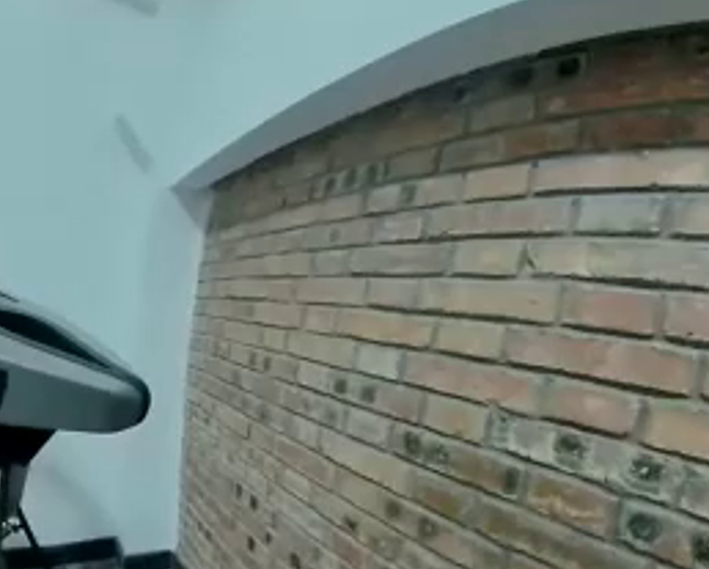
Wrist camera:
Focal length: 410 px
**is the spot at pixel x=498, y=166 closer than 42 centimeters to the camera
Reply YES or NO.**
NO

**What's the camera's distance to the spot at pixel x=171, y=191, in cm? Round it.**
About 147 centimeters

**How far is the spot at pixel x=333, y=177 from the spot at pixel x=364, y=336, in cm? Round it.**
About 38 centimeters

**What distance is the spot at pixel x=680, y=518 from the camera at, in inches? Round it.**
About 12 inches

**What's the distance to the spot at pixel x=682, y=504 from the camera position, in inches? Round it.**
About 12 inches

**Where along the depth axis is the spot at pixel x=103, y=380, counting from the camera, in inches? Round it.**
About 7 inches

